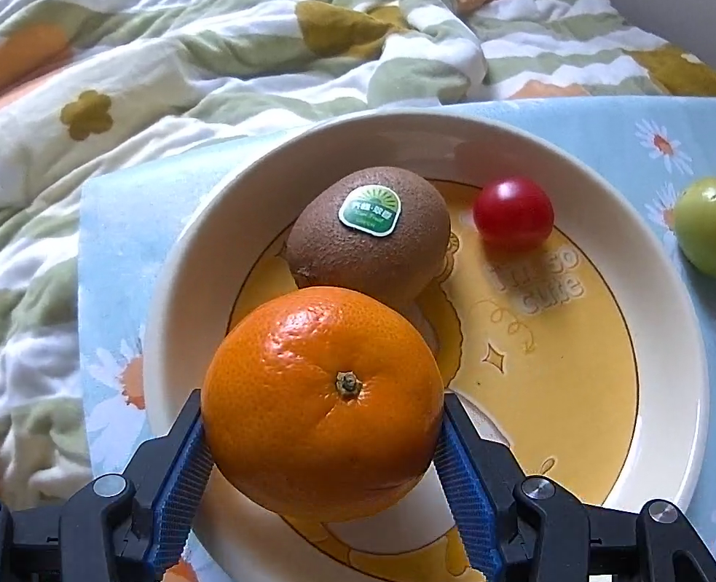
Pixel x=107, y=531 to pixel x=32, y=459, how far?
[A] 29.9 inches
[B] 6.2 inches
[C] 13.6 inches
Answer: C
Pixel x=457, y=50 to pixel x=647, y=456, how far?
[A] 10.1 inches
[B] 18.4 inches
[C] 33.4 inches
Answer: B
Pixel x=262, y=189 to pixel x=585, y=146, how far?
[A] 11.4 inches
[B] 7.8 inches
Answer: B
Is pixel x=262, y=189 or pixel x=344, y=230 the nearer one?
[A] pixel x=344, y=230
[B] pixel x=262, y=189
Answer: A
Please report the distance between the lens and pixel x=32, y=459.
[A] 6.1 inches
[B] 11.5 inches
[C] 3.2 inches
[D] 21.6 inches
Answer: B
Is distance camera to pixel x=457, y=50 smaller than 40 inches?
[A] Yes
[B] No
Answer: A
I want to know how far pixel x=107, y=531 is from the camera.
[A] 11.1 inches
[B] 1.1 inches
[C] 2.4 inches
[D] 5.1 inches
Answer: C
